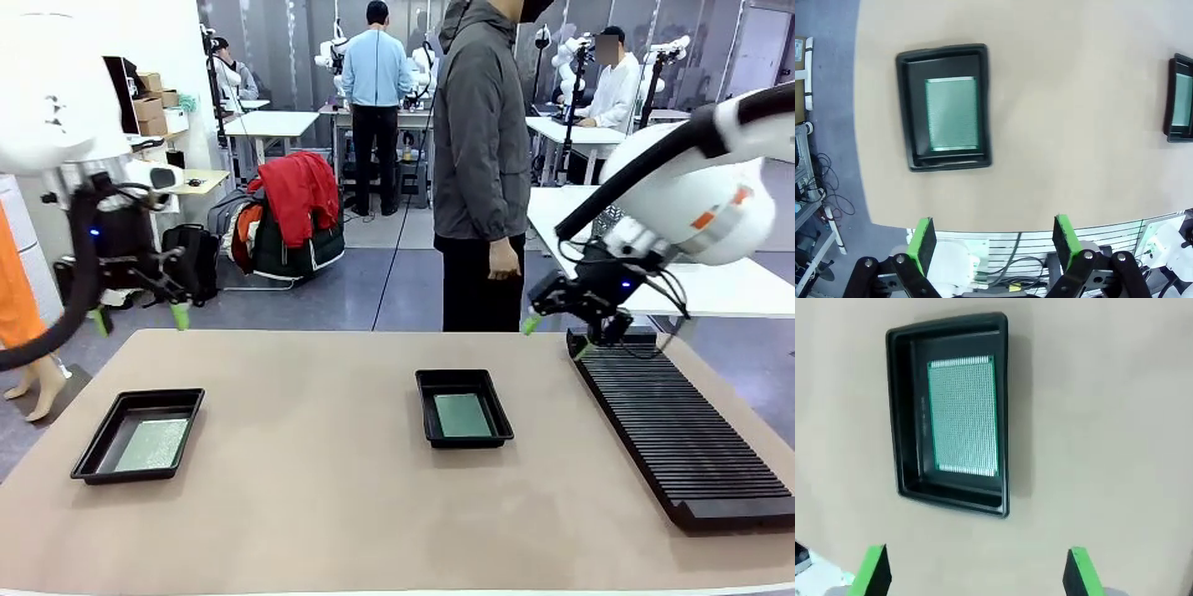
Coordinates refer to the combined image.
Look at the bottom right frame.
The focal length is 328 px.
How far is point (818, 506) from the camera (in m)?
0.545
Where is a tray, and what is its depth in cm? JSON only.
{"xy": [954, 490], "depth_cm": 35.5}
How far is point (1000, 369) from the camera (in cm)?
26.7
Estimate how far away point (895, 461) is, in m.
0.358
